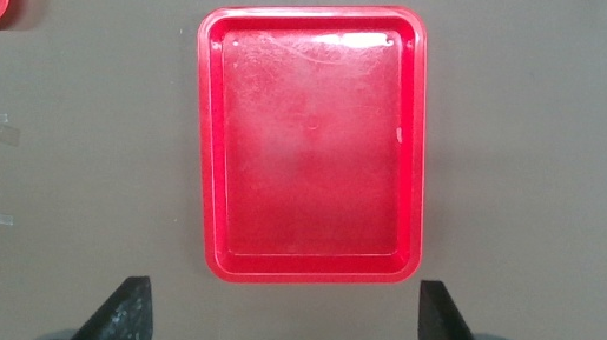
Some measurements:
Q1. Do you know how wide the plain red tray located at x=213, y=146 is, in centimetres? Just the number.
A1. 26.9

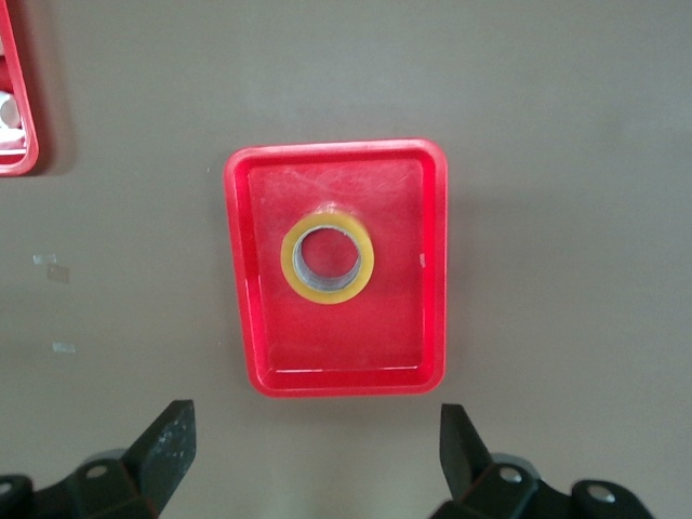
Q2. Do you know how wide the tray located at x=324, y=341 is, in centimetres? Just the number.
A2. 26.9

